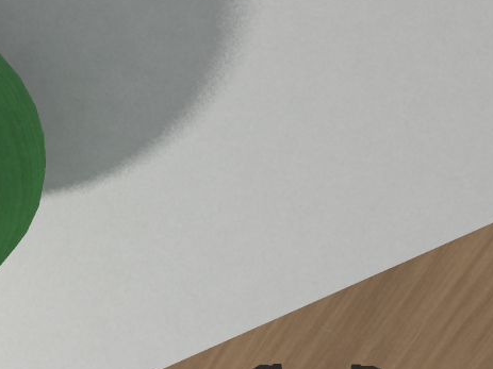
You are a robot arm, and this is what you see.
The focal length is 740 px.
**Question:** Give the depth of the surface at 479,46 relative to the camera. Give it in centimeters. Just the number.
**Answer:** 18.4

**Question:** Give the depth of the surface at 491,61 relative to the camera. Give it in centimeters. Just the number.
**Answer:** 18.5

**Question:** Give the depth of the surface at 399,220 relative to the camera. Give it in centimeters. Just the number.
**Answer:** 20.0

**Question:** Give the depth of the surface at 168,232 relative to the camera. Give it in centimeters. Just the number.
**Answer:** 20.2

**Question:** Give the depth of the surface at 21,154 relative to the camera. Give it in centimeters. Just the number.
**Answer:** 15.2

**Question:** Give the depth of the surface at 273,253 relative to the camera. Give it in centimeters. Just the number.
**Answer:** 20.4

